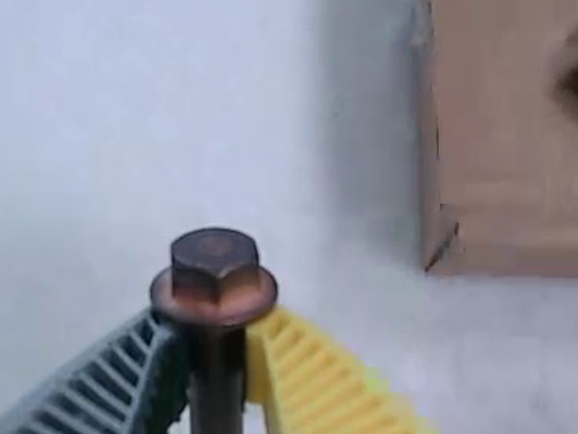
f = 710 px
Question: Is the point at column 35, row 201 nearer the camera than the bolt near column 212, row 282 is?
Answer: no

Question: Estimate the distance from the camera to the point at column 63, row 295. (in cm)
Answer: 21.2 cm

Question: How far away does the point at column 158, row 118 sit from the point where this was shot in cm?
Answer: 23.1 cm

Question: Distance from the bolt near column 212, row 282 to the point at column 494, row 3 in cm?
Answer: 17.2 cm

Question: Estimate the real-world distance between the point at column 35, row 201 and the point at column 118, row 137. (in cm)
Answer: 3.4 cm

Question: Measure the point at column 158, row 118 to the point at column 80, row 27, straight line. (in cm)
Answer: 4.7 cm

Question: So how far is the point at column 141, row 63 from the point at column 63, row 295 in cm?
Answer: 8.3 cm

Question: Guess how far the point at column 80, row 27 is from the lens. (in cm)
Answer: 24.2 cm

